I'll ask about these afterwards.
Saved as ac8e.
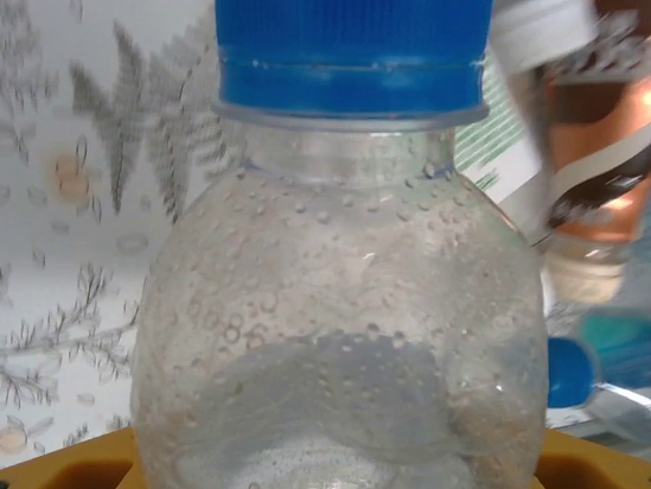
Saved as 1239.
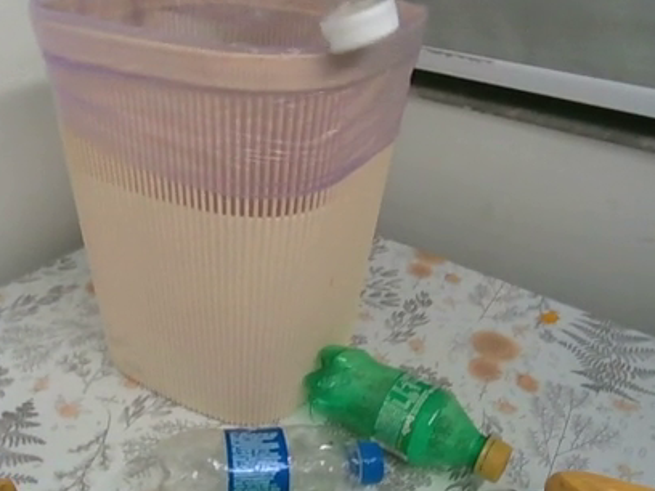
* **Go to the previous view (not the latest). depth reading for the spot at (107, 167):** 159 mm
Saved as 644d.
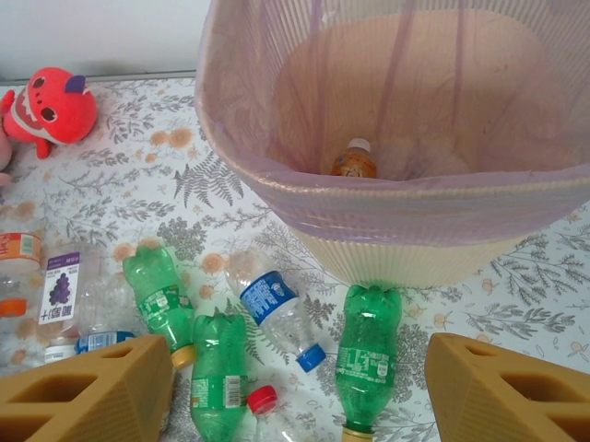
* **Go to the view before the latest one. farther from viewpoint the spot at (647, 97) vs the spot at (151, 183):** the spot at (647, 97)
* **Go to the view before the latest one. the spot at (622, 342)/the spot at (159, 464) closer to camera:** the spot at (159, 464)
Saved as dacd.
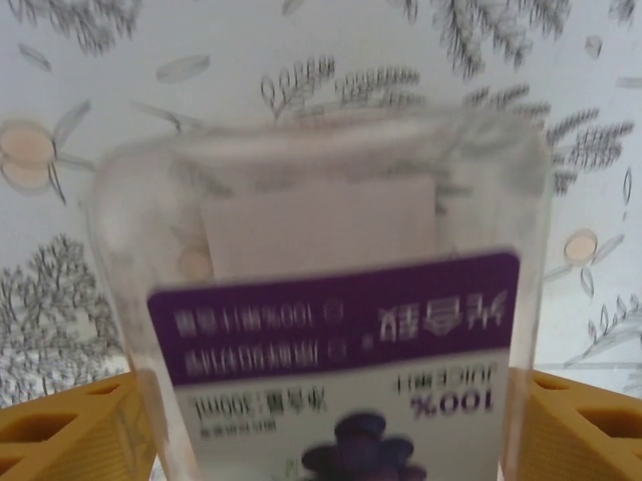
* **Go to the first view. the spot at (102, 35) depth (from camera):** 154 mm
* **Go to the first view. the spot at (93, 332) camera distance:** 165 mm
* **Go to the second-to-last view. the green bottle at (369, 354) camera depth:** 361 mm
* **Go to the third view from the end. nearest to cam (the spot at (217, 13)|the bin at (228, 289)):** the bin at (228, 289)
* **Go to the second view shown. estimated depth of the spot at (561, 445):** 527 mm
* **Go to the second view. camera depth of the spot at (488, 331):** 655 mm
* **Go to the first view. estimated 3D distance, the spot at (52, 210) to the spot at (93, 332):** 45 mm
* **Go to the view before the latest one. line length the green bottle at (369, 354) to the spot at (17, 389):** 337 mm
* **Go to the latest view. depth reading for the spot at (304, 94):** 84 mm
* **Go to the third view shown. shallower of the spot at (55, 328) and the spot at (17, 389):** the spot at (17, 389)
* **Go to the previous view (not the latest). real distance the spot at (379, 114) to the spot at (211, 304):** 325 mm
